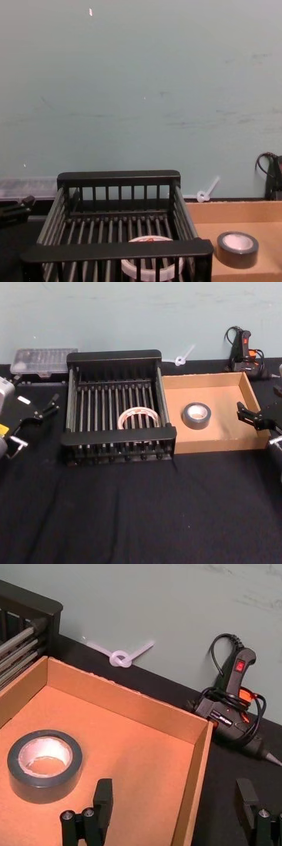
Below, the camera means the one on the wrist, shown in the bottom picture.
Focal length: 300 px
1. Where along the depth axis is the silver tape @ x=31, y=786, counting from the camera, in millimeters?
roughly 231 mm
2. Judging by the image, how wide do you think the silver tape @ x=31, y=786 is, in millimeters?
roughly 55 mm
